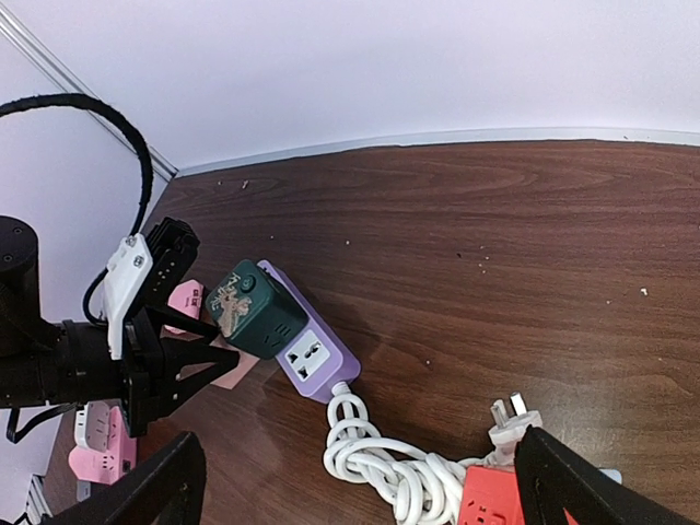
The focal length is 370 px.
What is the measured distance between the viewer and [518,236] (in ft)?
0.979

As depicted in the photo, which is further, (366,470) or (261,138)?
(261,138)

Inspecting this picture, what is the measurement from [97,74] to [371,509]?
0.750 m

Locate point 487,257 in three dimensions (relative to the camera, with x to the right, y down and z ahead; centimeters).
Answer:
(11.2, -0.2, 30.3)

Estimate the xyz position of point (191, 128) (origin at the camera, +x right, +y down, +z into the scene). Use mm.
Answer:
(-282, -227, 569)

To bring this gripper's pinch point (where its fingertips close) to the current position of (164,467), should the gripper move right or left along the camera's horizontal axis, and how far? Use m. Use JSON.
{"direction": "left", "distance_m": 0.047}

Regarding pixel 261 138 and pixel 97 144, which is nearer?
pixel 261 138

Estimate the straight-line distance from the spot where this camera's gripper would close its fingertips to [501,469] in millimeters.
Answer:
114

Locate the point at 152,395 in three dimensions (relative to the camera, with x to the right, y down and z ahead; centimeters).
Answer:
(-13.6, 9.0, 21.2)

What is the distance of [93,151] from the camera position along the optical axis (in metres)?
0.584

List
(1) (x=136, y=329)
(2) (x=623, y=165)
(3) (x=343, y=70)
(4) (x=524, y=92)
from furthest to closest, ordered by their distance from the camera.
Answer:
(3) (x=343, y=70)
(4) (x=524, y=92)
(2) (x=623, y=165)
(1) (x=136, y=329)

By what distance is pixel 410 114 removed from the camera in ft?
1.331

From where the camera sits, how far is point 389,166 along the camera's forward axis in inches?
16.19

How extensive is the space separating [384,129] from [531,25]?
0.732 feet

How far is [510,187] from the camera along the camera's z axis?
1.070ft

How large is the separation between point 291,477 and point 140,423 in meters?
0.140

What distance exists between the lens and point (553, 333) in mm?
247

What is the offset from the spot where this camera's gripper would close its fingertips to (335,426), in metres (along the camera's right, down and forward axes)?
(-0.017, 0.068, 0.163)

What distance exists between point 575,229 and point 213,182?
0.539 meters

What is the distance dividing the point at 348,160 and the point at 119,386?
13.99 inches

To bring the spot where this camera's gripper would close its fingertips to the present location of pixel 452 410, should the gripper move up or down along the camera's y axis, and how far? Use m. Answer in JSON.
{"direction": "down", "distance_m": 0.057}

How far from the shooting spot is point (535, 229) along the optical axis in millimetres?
295

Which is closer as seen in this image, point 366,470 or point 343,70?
point 366,470

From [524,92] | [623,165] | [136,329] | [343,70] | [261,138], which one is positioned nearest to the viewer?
[136,329]

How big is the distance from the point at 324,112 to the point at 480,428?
1.303ft

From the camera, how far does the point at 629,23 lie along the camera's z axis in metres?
0.211

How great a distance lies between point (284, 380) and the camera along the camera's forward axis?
333 mm
